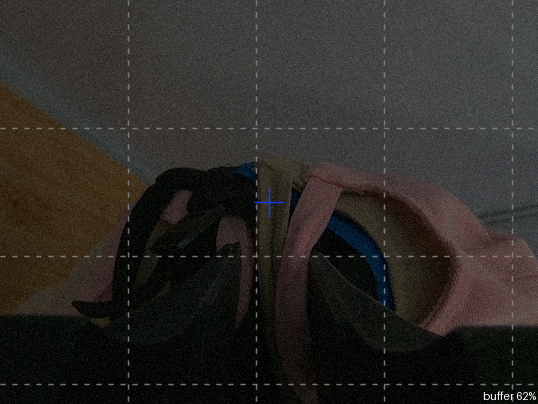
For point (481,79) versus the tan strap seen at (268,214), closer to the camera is the tan strap seen at (268,214).
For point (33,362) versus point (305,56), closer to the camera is point (33,362).
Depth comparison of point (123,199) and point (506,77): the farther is point (123,199).
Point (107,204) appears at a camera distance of 0.644 m.
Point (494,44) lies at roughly 0.524 m from the camera.
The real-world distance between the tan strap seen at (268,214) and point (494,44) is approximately 0.531 m.
